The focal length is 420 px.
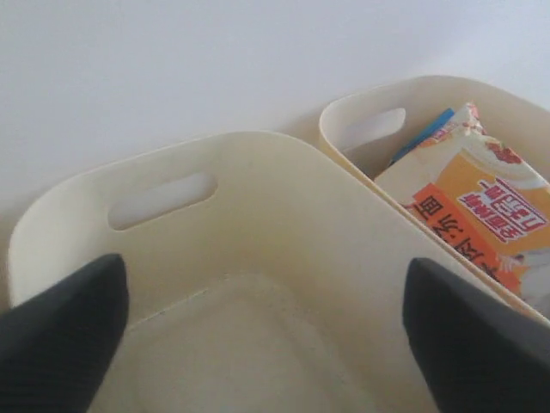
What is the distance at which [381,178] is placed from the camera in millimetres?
306

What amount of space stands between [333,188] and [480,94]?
0.187 meters

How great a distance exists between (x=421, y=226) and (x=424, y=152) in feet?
0.291

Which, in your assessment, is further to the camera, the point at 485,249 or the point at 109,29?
the point at 485,249

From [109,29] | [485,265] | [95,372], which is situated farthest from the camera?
[485,265]

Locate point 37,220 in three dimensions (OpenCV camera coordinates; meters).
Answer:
(-0.118, 0.017, 0.214)

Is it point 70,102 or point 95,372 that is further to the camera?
point 70,102

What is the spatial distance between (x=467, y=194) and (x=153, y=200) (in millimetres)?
203

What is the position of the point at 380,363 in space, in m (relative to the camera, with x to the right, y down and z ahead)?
(0.065, 0.107, 0.260)

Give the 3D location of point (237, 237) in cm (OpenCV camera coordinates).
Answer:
(-2.7, 3.8, 32.2)

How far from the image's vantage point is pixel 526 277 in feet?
0.821

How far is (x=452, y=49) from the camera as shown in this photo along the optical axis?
0.363 metres

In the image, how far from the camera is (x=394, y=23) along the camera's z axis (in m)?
0.309

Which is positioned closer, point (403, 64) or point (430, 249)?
point (430, 249)

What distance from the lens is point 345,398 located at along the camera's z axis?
0.284 meters

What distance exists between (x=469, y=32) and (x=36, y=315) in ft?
1.255

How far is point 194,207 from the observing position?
29.0 cm

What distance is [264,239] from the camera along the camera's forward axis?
317 mm

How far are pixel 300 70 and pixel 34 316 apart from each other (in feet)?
0.793

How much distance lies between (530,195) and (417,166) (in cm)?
6.9

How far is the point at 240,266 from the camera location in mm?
346

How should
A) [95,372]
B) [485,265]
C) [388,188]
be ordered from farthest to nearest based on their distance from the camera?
1. [388,188]
2. [485,265]
3. [95,372]

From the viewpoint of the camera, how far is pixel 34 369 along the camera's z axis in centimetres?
7.6
